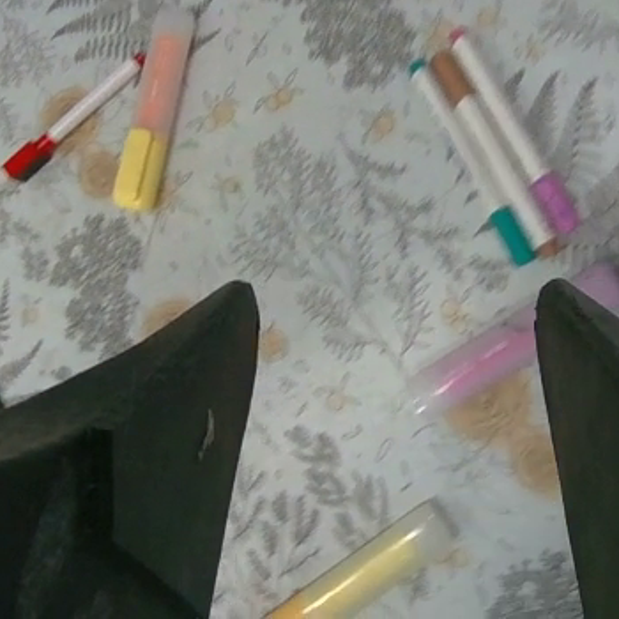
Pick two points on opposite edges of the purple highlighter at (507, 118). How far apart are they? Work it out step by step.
True size ~ 12.1 cm
Endpoints: (457, 28), (571, 230)
Apparent size = sqrt((571 - 457)**2 + (230 - 28)**2) = 232 px
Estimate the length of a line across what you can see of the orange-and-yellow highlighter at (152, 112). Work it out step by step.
True size ~ 11.9 cm
Endpoints: (132, 207), (176, 7)
Apparent size = sqrt((176 - 132)**2 + (207 - 7)**2) = 205 px
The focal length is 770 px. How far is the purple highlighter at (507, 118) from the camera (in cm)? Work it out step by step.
Distance from the camera = focal length * true size / apparent size = 770 * 12.1 / 232 = 40.2 cm
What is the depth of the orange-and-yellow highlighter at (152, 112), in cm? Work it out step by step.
Distance from the camera = focal length * true size / apparent size = 770 * 11.9 / 205 = 44.7 cm
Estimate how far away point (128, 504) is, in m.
0.080
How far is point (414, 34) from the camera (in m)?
0.423
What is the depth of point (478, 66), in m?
0.402
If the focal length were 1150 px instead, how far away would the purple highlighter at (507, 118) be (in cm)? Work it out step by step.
Distance from the camera = focal length * true size / apparent size = 1150 * 12.1 / 232 = 60.0 cm
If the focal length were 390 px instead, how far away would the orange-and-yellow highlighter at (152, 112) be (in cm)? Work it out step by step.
Distance from the camera = focal length * true size / apparent size = 390 * 11.9 / 205 = 22.6 cm
